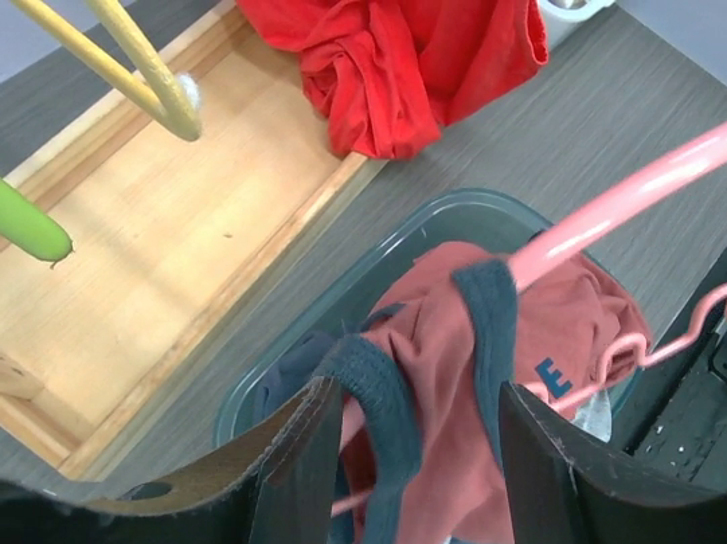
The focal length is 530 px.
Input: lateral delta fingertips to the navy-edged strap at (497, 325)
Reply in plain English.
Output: My estimate is 2.5 centimetres to the right.
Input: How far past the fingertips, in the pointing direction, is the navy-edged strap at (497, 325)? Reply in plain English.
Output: I'd say 2.9 centimetres.
